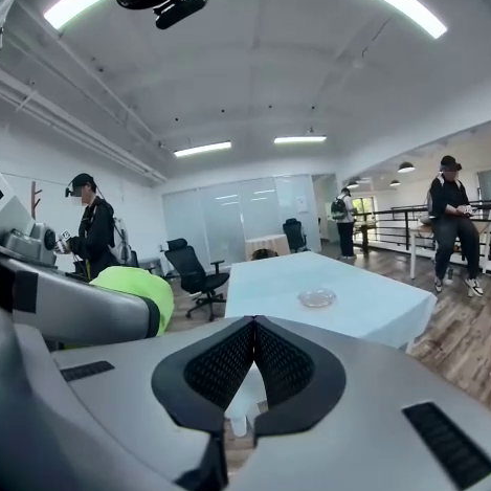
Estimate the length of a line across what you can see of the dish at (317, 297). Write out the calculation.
True size ~ 15.0 cm
Edges: (298, 298), (335, 298)
Apparent size = 335 - 298 = 37 px
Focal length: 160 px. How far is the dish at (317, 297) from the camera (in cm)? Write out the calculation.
Depth = focal length * true size / apparent size = 160 * 15.0 / 37 = 64.9 cm
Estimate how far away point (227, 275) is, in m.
2.115
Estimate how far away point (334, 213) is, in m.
3.237
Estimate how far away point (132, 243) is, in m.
2.681
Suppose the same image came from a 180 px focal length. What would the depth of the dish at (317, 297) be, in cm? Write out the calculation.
Depth = focal length * true size / apparent size = 180 * 15.0 / 37 = 73.0 cm
